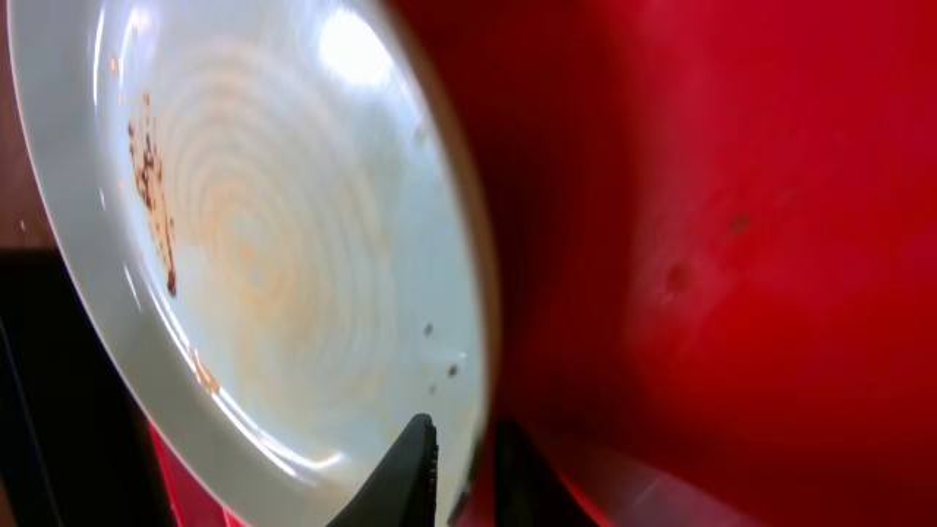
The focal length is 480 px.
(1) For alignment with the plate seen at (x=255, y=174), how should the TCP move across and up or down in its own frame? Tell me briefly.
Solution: Go 5.8 cm left and 3.8 cm up.
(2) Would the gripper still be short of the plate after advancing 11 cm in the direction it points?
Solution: no
